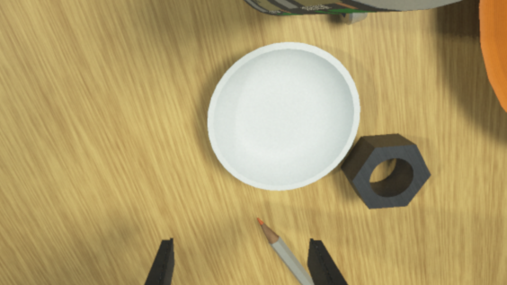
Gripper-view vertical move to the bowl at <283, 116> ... Up.
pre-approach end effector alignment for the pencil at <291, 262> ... Right: 0.038 meters, down: 0.049 meters.
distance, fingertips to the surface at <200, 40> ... 0.111 meters.
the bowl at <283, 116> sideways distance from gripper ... Right: 0.026 meters.
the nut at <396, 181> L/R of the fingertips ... Right.
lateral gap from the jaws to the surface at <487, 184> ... Right: 0.161 meters.
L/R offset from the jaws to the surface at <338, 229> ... Right: 0.069 meters.
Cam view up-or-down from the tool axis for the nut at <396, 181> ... Up.
